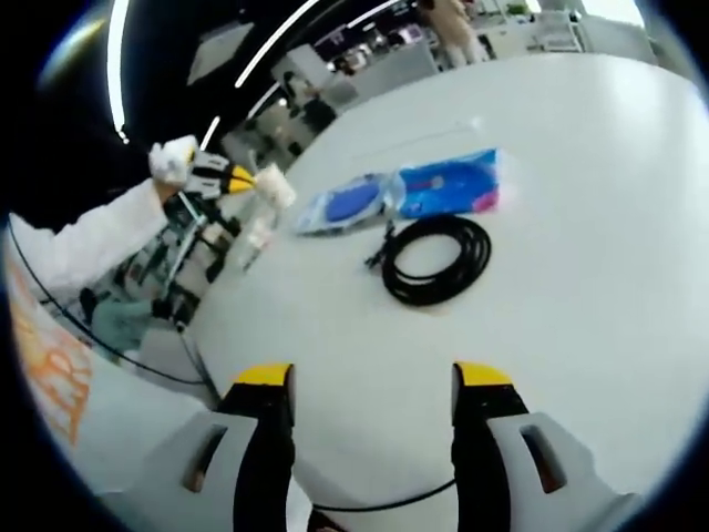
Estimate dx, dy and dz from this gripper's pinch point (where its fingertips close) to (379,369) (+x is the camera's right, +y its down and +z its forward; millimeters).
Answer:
(-1, 43, 65)

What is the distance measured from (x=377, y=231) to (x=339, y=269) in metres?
0.071

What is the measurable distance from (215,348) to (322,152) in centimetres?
66.4

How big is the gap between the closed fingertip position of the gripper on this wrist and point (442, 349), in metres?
0.069

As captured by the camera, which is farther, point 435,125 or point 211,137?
point 211,137

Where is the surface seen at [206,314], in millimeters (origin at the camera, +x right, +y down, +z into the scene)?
(-449, 154, 530)

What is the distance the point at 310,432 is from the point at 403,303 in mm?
165

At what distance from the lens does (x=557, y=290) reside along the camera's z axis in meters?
0.140

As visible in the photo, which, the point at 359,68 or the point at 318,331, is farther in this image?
the point at 359,68

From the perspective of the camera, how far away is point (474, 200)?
23.6 centimetres

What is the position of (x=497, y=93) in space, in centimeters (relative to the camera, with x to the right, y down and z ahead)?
(28.8, -36.6, 36.4)

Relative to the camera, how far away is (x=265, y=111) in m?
3.495

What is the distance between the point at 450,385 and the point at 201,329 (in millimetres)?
631

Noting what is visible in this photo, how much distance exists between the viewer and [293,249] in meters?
0.417

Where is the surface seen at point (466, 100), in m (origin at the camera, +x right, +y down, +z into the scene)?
(0.227, -0.364, 0.414)

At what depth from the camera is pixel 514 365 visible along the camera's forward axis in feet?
0.435

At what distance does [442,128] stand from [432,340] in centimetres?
39.0

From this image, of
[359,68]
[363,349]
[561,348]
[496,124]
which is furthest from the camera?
[359,68]

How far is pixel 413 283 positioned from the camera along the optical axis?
224 millimetres

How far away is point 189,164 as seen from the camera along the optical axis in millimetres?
269

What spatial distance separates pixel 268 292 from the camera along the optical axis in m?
0.382

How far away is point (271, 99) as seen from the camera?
11.021 ft

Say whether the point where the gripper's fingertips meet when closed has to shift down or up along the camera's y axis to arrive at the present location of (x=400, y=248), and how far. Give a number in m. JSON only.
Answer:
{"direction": "up", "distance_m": 0.067}

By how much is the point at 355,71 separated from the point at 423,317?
2846 millimetres

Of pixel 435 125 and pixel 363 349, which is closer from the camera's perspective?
pixel 363 349

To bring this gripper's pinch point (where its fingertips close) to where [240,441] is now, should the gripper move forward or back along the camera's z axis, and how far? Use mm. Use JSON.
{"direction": "back", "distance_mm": 83}

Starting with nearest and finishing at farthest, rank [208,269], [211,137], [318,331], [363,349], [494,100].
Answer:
[363,349] < [318,331] < [494,100] < [208,269] < [211,137]
